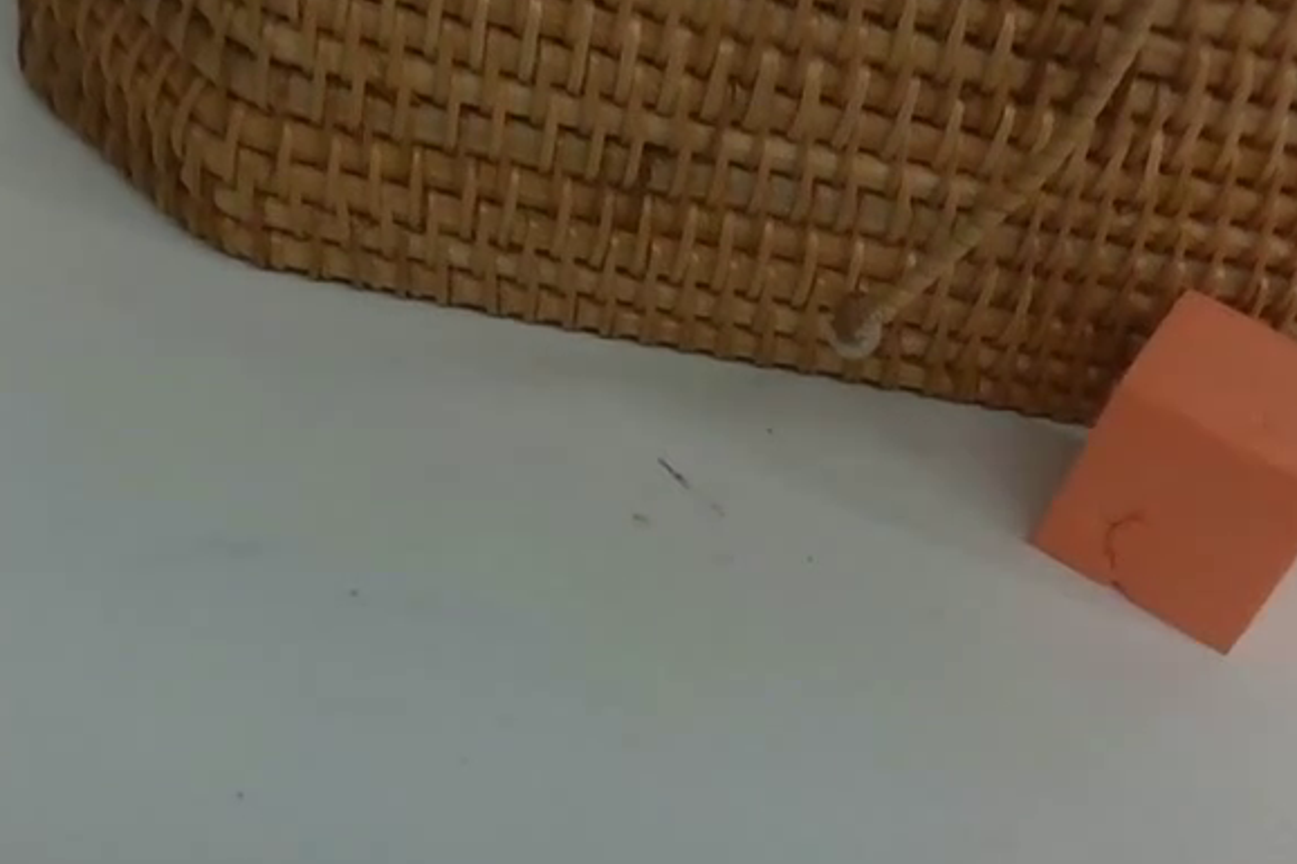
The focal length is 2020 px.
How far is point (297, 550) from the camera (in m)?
0.288
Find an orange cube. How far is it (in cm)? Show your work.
Position in the image: (1210, 467)
Endpoints: (1136, 602), (1284, 338)
Span in the image = √((1284 − 1136)² + (602 − 338)²) = 303 px
True span ≈ 4.6 cm
Distance from the camera = focal length × true span ÷ span in the image = 2020 × 4.6 ÷ 303 = 30.7 cm
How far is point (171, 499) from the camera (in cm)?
28.8
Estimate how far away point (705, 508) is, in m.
0.315
